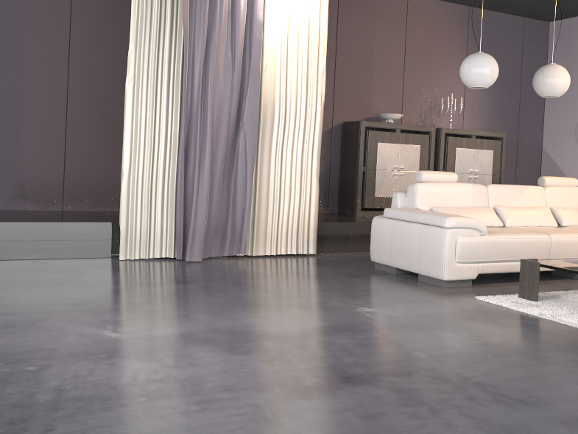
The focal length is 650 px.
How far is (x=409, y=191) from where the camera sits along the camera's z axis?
18.4 ft

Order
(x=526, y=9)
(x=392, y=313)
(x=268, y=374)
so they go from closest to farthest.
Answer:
(x=268, y=374) → (x=392, y=313) → (x=526, y=9)

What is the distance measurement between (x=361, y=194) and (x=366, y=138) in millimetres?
627

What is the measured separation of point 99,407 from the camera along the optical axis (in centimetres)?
227

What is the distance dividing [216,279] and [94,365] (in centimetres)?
206

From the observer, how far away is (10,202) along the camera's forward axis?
596cm

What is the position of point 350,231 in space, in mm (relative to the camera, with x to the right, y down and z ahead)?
(611, 145, 6599)

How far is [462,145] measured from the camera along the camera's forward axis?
7993 mm

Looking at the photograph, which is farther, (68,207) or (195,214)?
(68,207)

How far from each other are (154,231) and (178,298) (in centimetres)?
153

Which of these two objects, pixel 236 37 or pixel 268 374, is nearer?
pixel 268 374

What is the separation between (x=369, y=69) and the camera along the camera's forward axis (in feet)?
25.4

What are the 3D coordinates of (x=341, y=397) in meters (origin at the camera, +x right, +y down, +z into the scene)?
(0.20, 0.68, 2.51)

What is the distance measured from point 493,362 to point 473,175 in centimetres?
533

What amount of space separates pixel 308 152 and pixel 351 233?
1026mm

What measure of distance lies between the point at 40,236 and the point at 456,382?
3632 millimetres

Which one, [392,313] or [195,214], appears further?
[195,214]

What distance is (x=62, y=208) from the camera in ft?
20.3

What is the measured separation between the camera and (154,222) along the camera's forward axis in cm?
546

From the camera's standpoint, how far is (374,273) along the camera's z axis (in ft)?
17.8

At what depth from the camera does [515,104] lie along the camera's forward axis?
892 centimetres

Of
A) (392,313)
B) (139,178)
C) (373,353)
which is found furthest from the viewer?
(139,178)

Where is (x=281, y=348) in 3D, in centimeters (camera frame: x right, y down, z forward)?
(-4, 61, 310)
